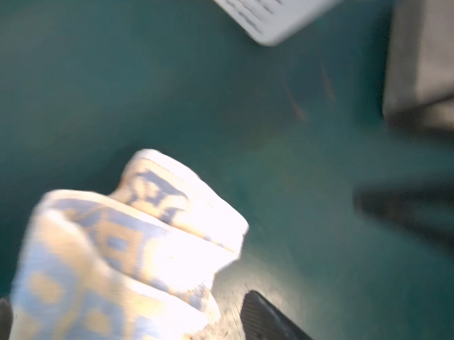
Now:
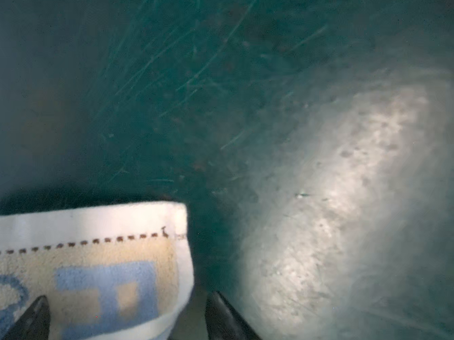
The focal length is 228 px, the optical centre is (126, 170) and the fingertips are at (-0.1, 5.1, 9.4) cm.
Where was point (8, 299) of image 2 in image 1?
[184, 204]
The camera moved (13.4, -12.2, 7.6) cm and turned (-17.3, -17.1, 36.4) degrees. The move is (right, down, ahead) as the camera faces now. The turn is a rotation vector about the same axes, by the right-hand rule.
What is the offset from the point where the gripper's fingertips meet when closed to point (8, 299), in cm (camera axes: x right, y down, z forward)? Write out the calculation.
Same point in image 1: (184, 204)
Lens distortion: small
Corrected for the turn = (184, 204) rotated by (17.3, 17.1, -36.4) degrees = (251, 67)
Disparity in x = 251 - 8 = 243 px
Pixels from centre = 251 - 126 = 125 px
Depth = (focal length × move right - pixels from centre × move ahead) / disparity = (228 × 13.4 - 125 × 7.6) / 243 = (3055.2 - 950) / 243 = 2105.2 / 243 = 8.7 cm
Right of the camera ≈ -4.5 cm
Down from the camera ≈ 4.5 cm
From the fingertips = (right, down, depth) - fingertips = (-4.5, 4.5, 8.7) - (-0.1, 5.1, 9.4) = (-4.4, -0.6, -0.7) cm
Would the fingertips close on that exact spot? maybe
